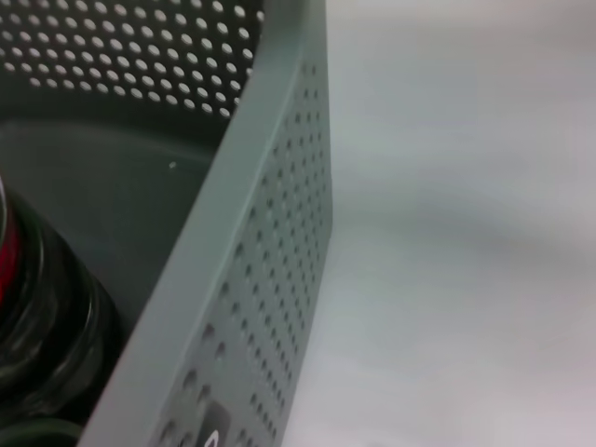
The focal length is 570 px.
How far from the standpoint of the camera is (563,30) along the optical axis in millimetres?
348

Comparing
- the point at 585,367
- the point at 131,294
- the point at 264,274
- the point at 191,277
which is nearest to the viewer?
the point at 191,277

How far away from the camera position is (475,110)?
32.0cm

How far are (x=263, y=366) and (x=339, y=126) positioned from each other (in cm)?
18.6

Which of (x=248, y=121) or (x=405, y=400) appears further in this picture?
(x=405, y=400)

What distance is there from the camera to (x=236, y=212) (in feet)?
0.350

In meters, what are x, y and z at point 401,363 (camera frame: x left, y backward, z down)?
(-0.047, -0.247, 0.059)

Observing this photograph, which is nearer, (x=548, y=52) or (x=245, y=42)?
(x=245, y=42)

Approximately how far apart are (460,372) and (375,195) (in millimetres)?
99

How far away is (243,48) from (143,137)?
0.097 meters

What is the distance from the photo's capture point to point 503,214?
0.924 ft

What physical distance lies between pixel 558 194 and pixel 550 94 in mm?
69

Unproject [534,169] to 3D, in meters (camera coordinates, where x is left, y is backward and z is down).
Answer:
(-0.124, -0.294, -0.029)

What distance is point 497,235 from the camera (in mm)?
276

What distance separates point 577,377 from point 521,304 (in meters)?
0.037

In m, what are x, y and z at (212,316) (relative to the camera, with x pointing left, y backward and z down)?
(0.017, -0.123, 0.019)

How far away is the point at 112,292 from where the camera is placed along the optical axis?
0.276 m

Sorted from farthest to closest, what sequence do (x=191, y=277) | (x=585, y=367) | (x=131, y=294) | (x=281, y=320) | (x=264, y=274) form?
(x=131, y=294) > (x=585, y=367) > (x=281, y=320) > (x=264, y=274) > (x=191, y=277)

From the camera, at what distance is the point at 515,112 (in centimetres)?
31.7

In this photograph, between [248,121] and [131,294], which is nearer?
[248,121]

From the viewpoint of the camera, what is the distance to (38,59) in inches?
11.63

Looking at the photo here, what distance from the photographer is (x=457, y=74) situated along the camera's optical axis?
33.7cm

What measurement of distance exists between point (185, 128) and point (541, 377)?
212 mm
